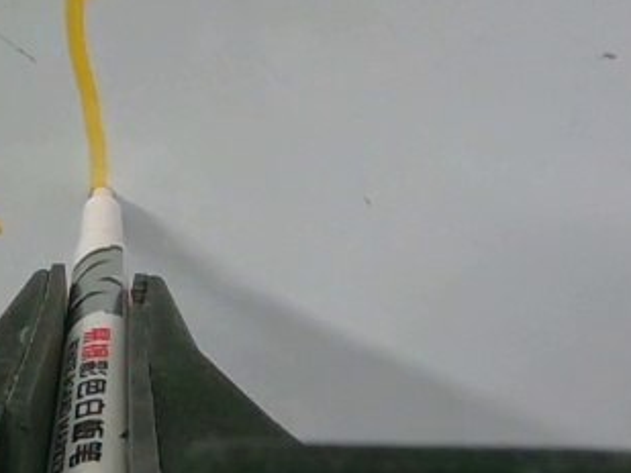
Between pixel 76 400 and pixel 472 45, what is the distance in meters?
0.111

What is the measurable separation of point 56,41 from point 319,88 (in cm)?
5.3

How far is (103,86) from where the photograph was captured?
0.169 meters

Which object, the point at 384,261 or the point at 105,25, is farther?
the point at 384,261

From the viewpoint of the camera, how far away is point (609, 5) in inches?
7.23

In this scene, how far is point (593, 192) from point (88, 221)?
0.357 feet

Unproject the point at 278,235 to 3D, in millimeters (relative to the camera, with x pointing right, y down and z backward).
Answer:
(-9, 0, -193)

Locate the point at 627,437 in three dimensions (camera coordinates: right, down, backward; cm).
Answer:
(7.6, 5.0, -24.5)

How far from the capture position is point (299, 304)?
0.202 metres

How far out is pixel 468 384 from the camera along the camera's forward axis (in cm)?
22.5

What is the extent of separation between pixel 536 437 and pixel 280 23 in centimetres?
12.8

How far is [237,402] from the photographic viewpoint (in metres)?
0.093

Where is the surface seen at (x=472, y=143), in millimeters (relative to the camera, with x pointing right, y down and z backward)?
(31, -20, -192)

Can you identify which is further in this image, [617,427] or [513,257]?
[617,427]

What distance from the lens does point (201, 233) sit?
0.188 metres

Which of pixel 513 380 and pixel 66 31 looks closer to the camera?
pixel 66 31

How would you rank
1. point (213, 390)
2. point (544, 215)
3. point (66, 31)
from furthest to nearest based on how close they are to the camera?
point (544, 215) > point (66, 31) > point (213, 390)

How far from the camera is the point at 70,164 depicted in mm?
174

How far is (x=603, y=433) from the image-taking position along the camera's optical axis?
24.2 centimetres

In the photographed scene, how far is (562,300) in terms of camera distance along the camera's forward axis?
219mm

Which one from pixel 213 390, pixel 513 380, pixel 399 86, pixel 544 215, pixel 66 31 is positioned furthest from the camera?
pixel 513 380

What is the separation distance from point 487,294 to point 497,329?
0.034 feet

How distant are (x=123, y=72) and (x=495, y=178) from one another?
0.082m
